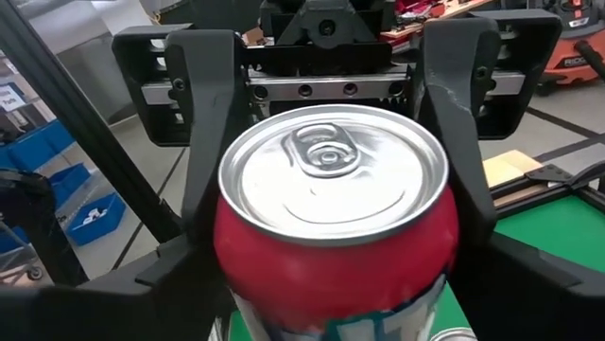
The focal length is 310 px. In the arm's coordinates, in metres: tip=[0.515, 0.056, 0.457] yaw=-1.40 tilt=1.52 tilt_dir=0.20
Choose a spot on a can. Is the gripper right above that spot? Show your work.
Can: pixel (337, 219)
Spot straight below the gripper: (333, 223)
Gap right in the image ≈ 0.007 m
Gap up in the image ≈ -0.038 m
Image right, in the arm's axes = (cos(yaw), sin(yaw)) = (cos(-1.40), sin(-1.40)) = (0.170, -0.985)
Image up, in the arm's axes = (-sin(yaw), cos(yaw)) = (0.985, 0.170)
Move = gap right × image right + gap up × image up = 0.007 × (0.170, -0.985) + (-0.038) × (0.985, 0.170) = (-0.036, -0.013) m
Target = tip + move = (0.515, 0.056) + (-0.036, -0.013) = (0.479, 0.043) m
Distance to move = √((-0.036)² + (-0.013)²) = 0.038 m
Lined up (within 0.02 m)? 0.038 ≥ 0.02, so no
